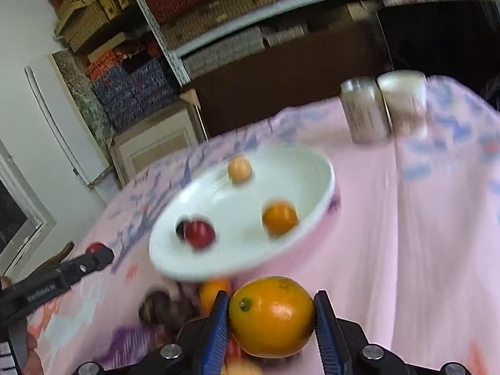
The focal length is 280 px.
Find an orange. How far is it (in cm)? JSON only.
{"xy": [272, 317], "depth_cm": 10.8}
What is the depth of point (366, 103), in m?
0.36
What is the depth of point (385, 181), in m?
0.32
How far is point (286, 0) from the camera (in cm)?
85.8
